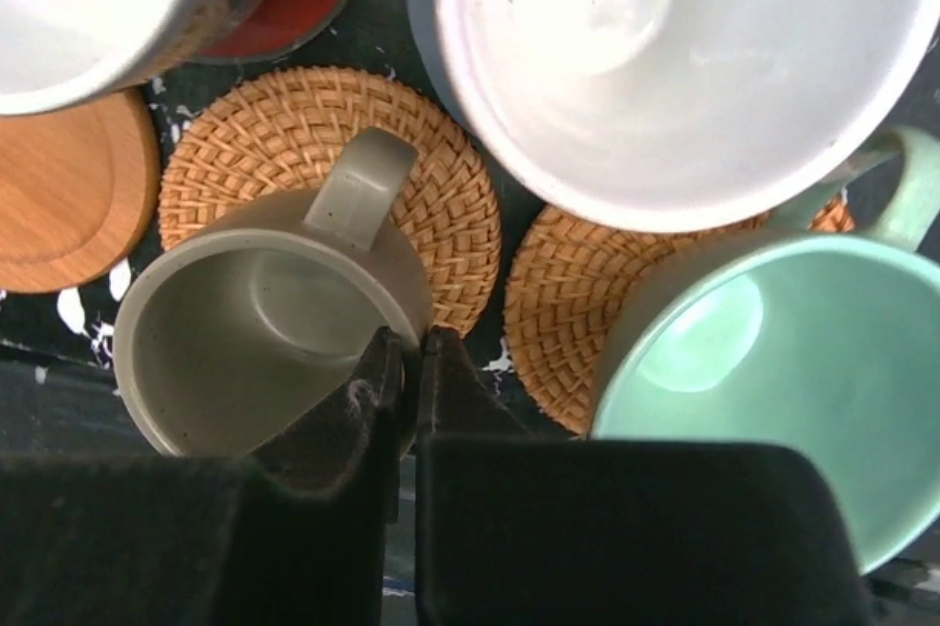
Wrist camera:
Where would you grab the teal cup, its left or right side, to pull it in toward the middle of the image?

left

If the image were cropped to keep only x >= width / 2, would the teal cup be cut out?

no

If every pixel's x were replaced by width minus x, which side would the woven coaster at pixel (262, 142) land on, right or left?

right

If a hand at the photo's centre reaches for the woven coaster at pixel (262, 142), does it go right or left?

left

